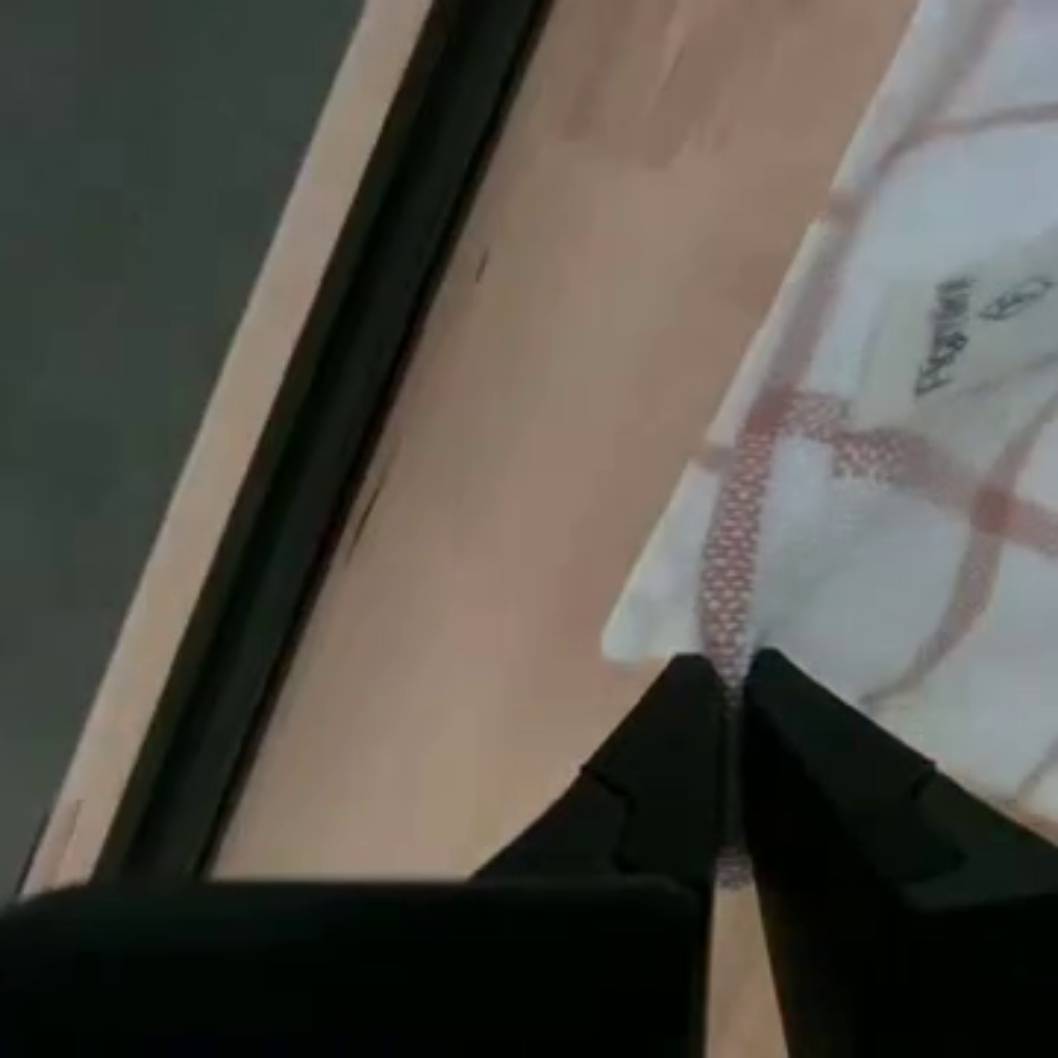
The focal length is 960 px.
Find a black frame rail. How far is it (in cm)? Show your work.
Position in the image: (454, 98)
Opposite edges: (270, 420), (369, 458)
Size in the image = √((369 − 270)² + (458 − 420)²) = 106 px
Physical size ≈ 2.4 cm
Depth = focal length × physical size ÷ size in the image = 960 × 2.4 ÷ 106 = 21.7 cm
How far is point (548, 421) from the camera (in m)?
0.235
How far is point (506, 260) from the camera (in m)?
0.236
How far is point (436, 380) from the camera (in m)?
0.237
